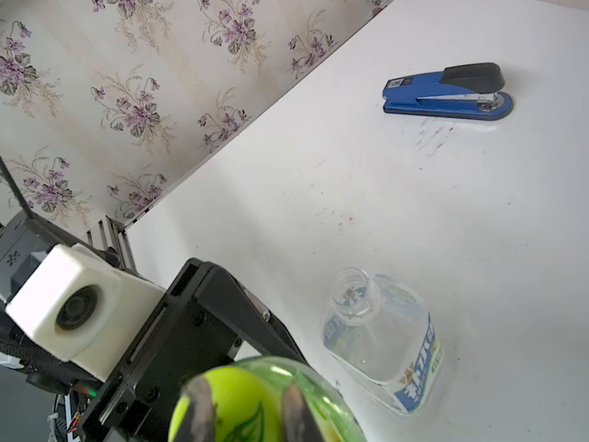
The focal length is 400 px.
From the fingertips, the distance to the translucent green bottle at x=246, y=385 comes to 5 mm.
